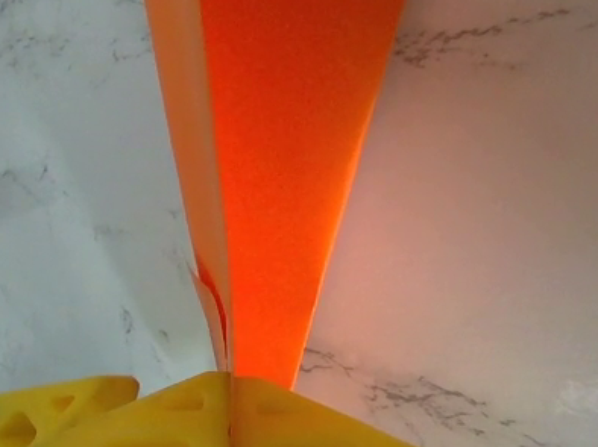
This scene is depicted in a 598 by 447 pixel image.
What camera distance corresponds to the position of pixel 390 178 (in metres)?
0.125

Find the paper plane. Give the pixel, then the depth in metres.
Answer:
(289,37), 0.106 metres

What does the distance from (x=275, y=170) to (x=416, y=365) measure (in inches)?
2.24

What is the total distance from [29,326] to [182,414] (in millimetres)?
285

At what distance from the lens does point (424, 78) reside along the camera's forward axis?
0.111 m

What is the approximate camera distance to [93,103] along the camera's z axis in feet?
0.631

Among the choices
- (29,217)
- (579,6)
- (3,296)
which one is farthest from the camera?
(3,296)

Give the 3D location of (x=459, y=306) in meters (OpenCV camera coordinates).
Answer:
(0.032, 0.017, 0.127)

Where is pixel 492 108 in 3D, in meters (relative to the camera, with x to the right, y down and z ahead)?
(0.033, -0.020, 0.105)

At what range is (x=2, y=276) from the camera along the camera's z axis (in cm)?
32.8

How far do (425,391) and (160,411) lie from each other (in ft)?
0.263

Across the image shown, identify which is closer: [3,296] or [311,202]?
[311,202]

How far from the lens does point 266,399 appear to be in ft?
0.274

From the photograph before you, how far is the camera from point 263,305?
0.423 feet

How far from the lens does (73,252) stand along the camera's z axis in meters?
0.247

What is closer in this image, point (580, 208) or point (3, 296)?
point (580, 208)

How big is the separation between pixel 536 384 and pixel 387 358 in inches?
1.35

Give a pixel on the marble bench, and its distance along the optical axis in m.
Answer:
(547,190), 0.105 m

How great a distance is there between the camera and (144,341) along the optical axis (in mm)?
231
